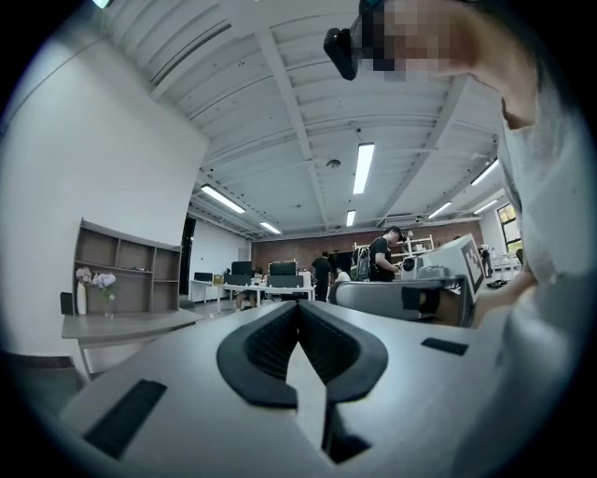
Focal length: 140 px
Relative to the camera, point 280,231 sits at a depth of 16.8 feet.
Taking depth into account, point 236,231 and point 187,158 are 12.7 feet apart.
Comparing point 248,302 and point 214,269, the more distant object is point 214,269.
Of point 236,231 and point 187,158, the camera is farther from point 236,231.
